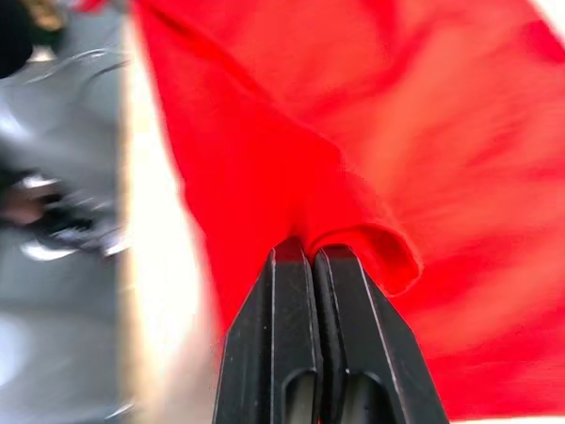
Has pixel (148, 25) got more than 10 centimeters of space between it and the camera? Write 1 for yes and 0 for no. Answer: 1
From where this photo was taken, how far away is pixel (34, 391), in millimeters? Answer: approximately 263 millimeters
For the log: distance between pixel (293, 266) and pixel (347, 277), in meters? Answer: approximately 0.011 meters
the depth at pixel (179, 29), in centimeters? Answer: approximately 20.1 centimeters
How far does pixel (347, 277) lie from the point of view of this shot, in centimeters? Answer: approximately 7.1 centimeters
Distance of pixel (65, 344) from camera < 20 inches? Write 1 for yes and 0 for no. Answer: 1
